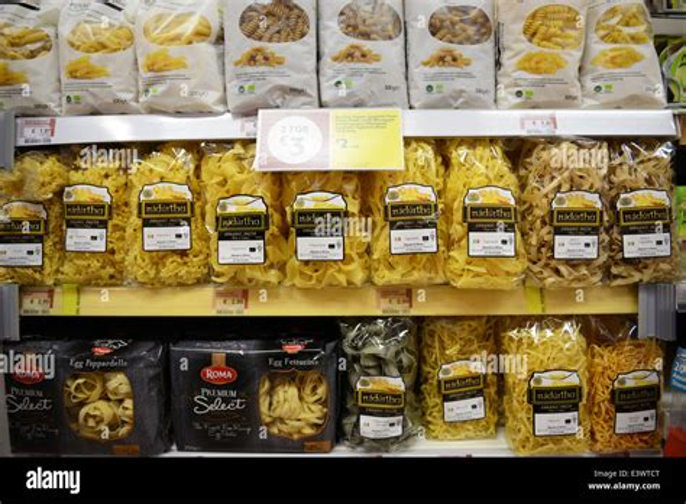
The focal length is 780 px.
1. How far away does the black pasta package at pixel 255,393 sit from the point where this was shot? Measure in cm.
116.5 centimeters
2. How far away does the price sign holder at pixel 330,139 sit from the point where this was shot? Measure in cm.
109.7 centimeters
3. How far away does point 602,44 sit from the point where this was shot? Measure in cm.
113.1 centimeters
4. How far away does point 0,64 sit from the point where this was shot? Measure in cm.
114.7 centimeters
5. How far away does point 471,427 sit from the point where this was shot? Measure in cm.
119.4 centimeters
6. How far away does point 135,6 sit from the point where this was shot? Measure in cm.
116.5 centimeters
